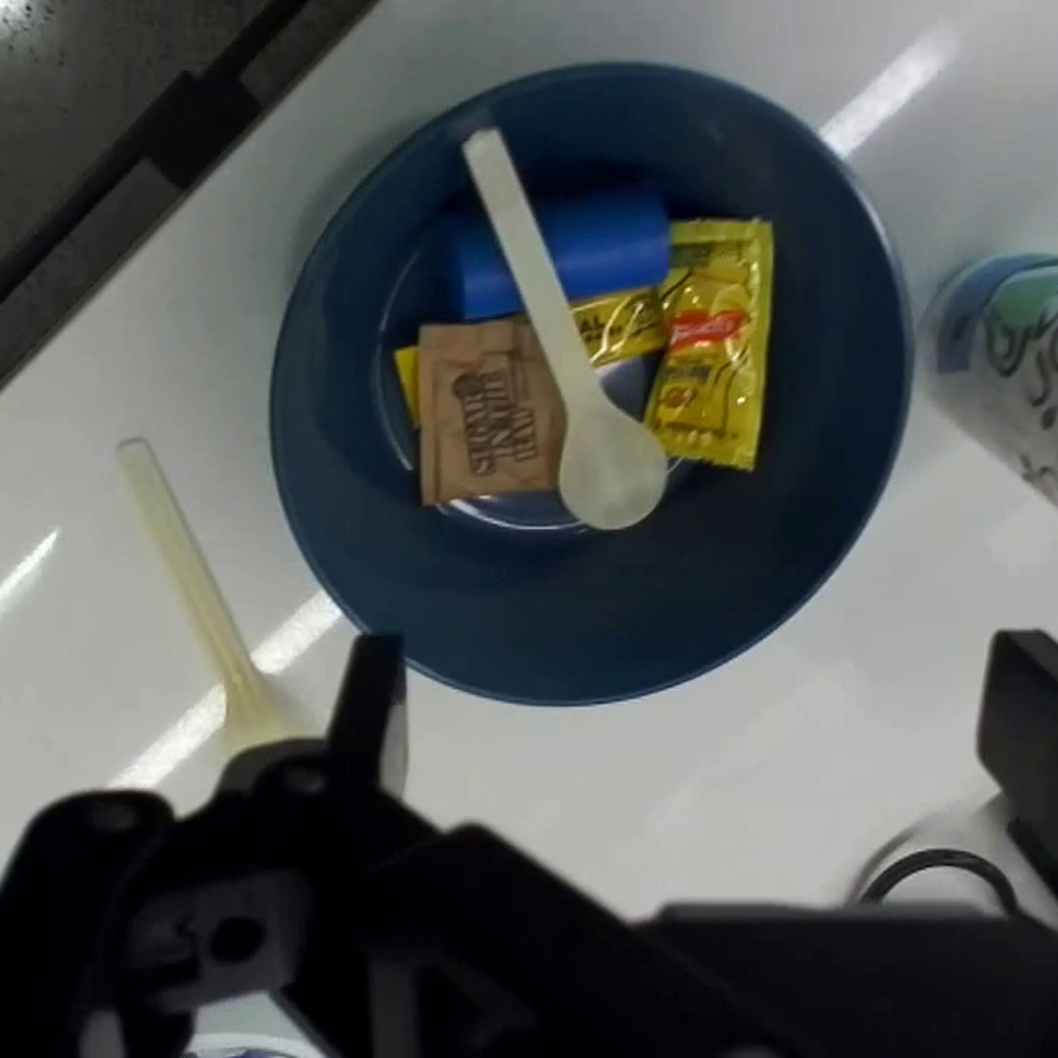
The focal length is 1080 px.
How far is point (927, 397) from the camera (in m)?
0.379
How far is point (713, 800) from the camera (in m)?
0.435
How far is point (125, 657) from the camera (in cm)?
36.1
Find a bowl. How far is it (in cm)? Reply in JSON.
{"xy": [553, 614], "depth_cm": 34.4}
